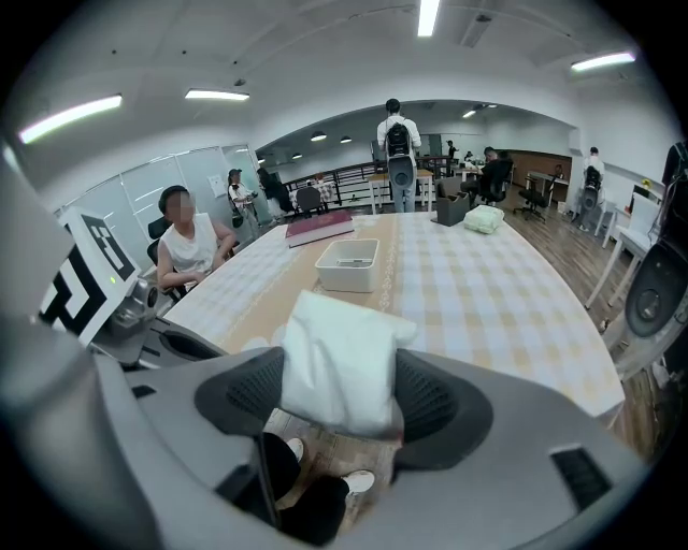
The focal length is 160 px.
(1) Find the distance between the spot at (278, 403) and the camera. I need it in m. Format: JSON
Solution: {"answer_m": 0.079}
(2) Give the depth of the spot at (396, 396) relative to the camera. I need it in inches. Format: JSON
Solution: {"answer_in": 3.1}
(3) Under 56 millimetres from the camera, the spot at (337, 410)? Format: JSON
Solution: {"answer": false}
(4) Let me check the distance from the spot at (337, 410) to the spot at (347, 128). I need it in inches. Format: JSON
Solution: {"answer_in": 208.4}
